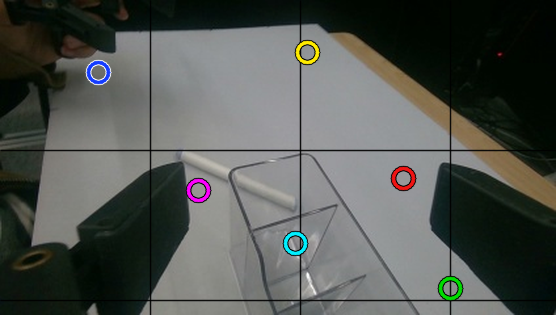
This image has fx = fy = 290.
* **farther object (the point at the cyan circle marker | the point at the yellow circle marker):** point at the yellow circle marker
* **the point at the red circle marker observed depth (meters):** 0.342
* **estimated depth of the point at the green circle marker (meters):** 0.252
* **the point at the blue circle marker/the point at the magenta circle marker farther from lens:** point at the blue circle marker
